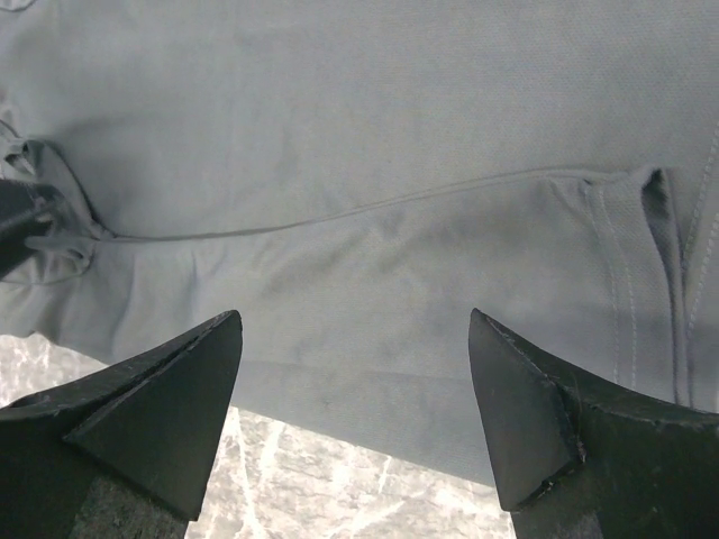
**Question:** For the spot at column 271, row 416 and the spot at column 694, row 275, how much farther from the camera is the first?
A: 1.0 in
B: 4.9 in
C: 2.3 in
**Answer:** B

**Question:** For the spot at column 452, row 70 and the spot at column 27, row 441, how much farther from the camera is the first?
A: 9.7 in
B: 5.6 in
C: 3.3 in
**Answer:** B

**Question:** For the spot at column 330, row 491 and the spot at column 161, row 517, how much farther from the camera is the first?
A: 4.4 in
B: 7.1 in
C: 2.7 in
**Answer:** B

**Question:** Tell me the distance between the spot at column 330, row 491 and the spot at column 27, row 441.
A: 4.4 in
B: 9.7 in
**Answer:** B

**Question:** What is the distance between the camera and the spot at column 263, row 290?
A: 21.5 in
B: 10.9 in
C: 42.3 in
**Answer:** B

